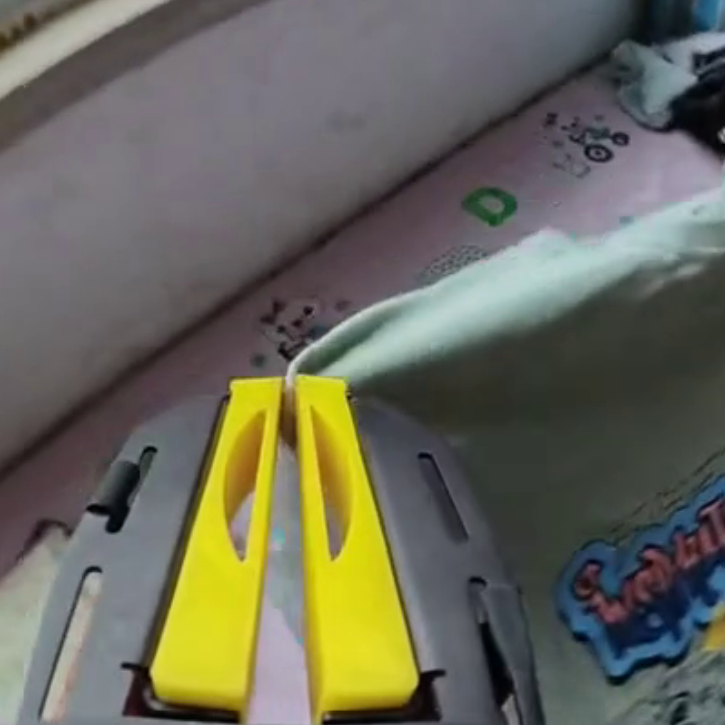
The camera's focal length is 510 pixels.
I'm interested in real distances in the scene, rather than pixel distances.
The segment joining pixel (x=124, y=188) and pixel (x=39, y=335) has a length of 22 centimeters.
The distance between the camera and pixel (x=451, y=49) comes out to 78 centimeters.
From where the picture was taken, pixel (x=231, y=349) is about 73 centimeters away.
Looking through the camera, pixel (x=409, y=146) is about 85 centimeters away.
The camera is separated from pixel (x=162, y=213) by 60 centimeters.
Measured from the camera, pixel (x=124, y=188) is 54 centimeters away.
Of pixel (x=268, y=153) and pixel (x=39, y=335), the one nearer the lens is pixel (x=39, y=335).
